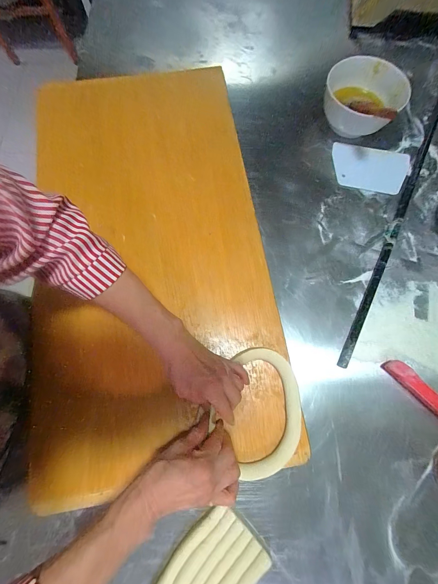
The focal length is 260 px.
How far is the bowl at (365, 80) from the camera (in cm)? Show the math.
Edges: (324, 97), (410, 97)
Real span: about 17.6 cm
Span in pixels = 410 - 324 = 86 px
Distance from the camera = focal length * real span / span in pixels = 260 * 17.6 / 86 = 53.2 cm
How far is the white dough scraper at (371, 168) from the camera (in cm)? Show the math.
Edges: (331, 156), (410, 168)
Real span: about 16.2 cm
Span in pixels = sqrt((410 - 331)^2 + (168 - 156)^2) = 80 px
Distance from the camera = focal length * real span / span in pixels = 260 * 16.2 / 80 = 52.6 cm
